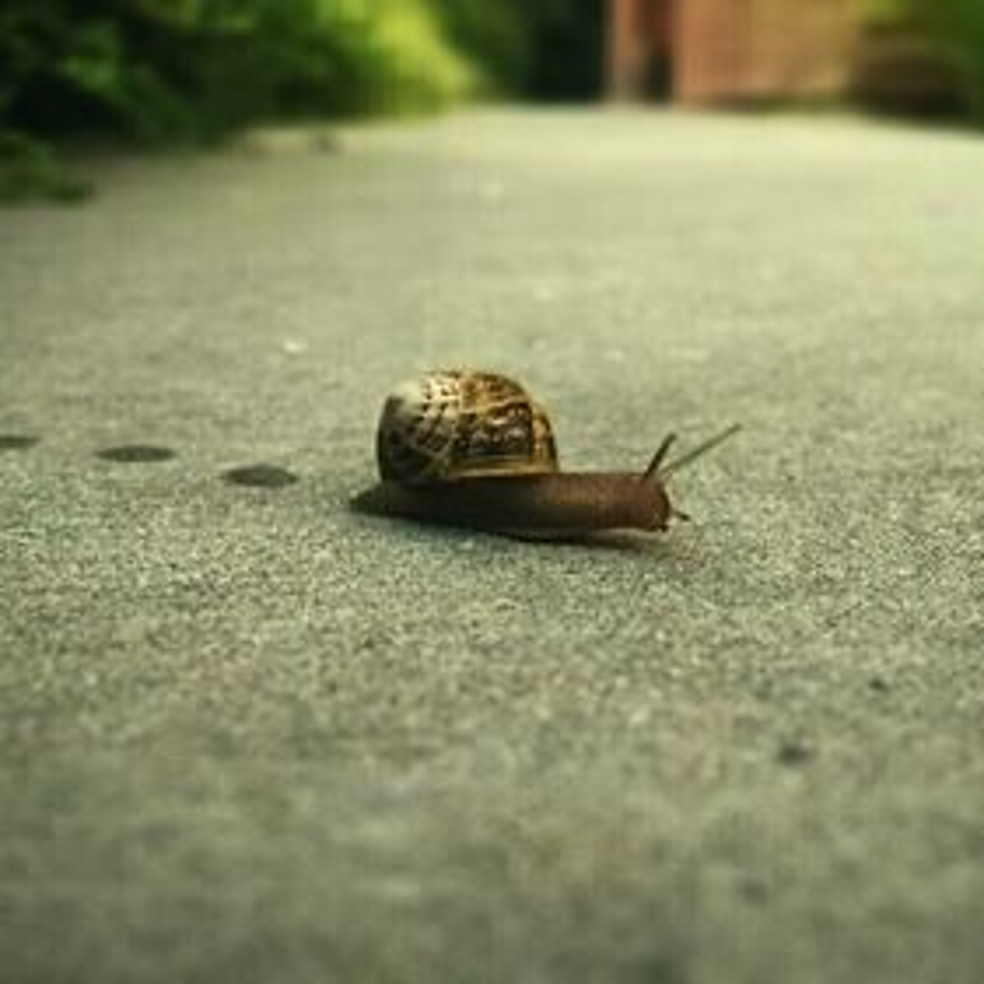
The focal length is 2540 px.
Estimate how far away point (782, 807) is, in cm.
34.1
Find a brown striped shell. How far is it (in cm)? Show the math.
Position in the image: (463, 428)
Endpoints: (379, 432), (548, 428)
Size in the image = sqrt((548 - 379)^2 + (432 - 428)^2) = 169 px
True size: about 2.9 cm
Distance from the camera = focal length * true size / size in the image = 2540 * 2.9 / 169 = 43.6 cm
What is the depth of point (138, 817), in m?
0.337
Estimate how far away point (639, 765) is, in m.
0.351
